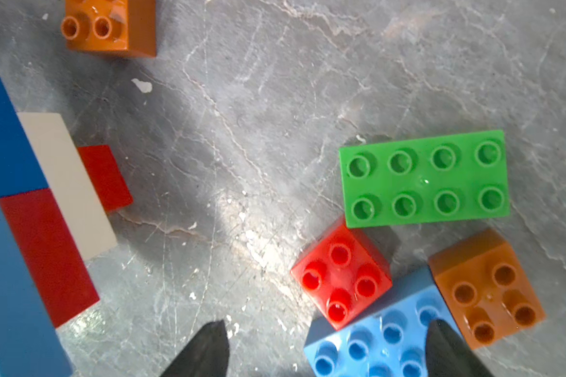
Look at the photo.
**Would the green brick @ (438, 179) turn out narrow enough for fingers spreading to 0.043 m?**
Yep

**On the screen, which way vertically is the long blue brick @ (368, 359) from the green brick @ (438, 179)? Up or down?**
down

**For the green brick @ (438, 179) to end up horizontally centred in the image, which way sideways does it need to move?**
left

